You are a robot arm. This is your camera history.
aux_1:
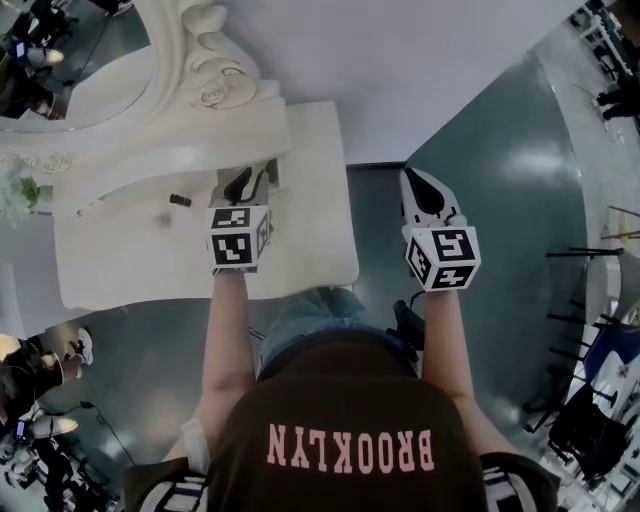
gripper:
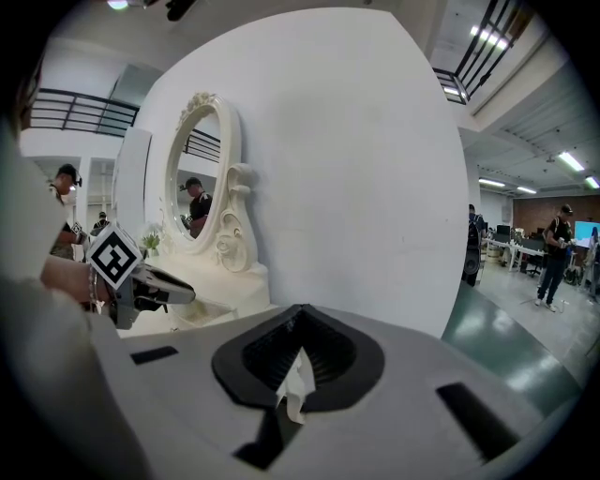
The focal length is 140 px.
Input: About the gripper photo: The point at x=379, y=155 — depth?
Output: ~29 centimetres.
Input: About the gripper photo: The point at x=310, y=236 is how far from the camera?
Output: ~37 centimetres.
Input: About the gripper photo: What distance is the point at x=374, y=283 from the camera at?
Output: ~32 centimetres.
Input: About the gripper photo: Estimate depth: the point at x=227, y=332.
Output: ~7 centimetres.
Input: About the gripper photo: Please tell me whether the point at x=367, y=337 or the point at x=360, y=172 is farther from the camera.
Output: The point at x=360, y=172.
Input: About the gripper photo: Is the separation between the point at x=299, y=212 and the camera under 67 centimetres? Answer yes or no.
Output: Yes.
